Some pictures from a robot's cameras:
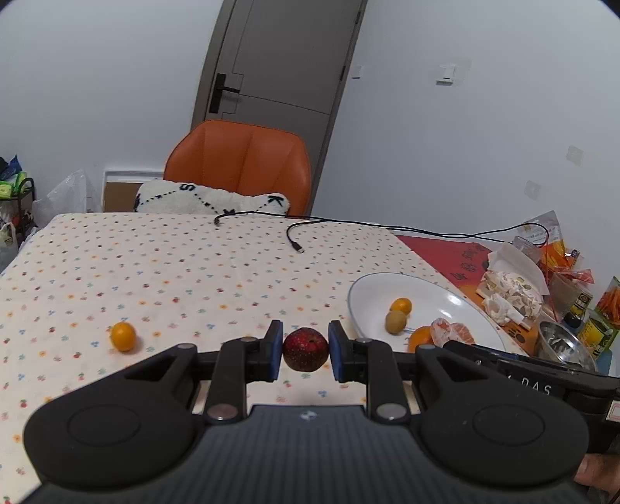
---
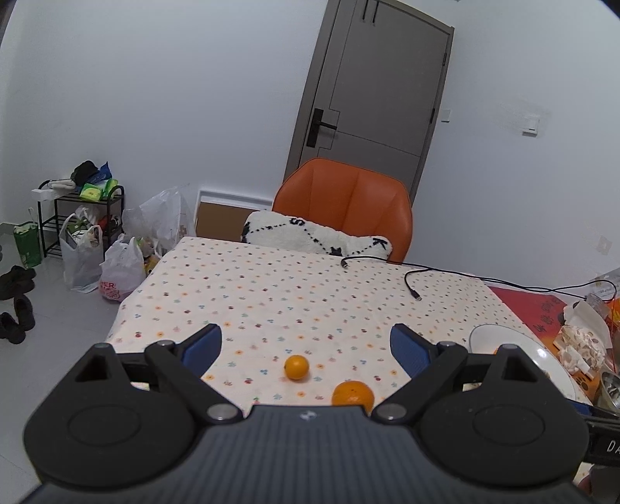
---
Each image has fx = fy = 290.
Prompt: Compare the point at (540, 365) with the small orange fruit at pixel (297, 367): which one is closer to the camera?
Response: The small orange fruit at pixel (297, 367) is closer to the camera.

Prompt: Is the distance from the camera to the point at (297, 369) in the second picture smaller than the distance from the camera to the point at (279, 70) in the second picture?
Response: Yep.

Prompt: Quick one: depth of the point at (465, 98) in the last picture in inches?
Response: It's about 51.9 inches away.

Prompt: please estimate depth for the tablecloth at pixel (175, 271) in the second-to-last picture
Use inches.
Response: About 12.9 inches.

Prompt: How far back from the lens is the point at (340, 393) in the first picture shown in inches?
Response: Depth: 9.1 inches.

